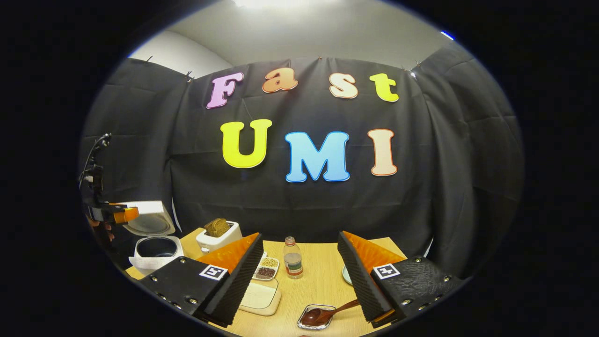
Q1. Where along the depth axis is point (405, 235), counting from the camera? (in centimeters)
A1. 74.6 centimeters

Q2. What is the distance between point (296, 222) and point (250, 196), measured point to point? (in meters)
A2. 0.320 meters

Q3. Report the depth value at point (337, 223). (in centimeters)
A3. 80.7 centimeters

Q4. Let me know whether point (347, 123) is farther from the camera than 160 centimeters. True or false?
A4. False

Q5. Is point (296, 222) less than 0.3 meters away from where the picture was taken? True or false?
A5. False

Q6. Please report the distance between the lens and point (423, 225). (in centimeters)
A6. 72.6 centimeters

